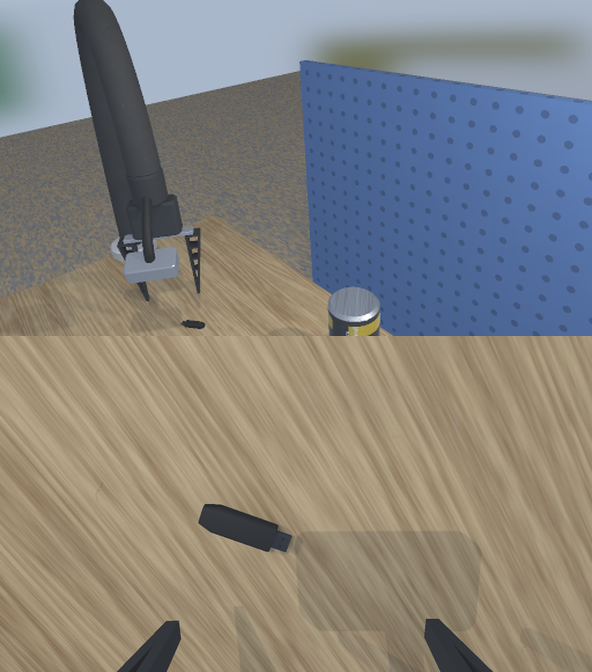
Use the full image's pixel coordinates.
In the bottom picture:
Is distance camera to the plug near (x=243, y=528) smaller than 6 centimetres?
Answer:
No
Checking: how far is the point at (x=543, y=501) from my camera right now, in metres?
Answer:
0.153 metres
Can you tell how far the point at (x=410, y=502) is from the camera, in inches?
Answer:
6.1 inches
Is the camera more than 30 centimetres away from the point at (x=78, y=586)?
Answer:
No
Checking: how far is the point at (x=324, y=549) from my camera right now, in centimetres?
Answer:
16.2 centimetres
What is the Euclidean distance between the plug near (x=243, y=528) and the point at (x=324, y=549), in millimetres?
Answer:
37 millimetres
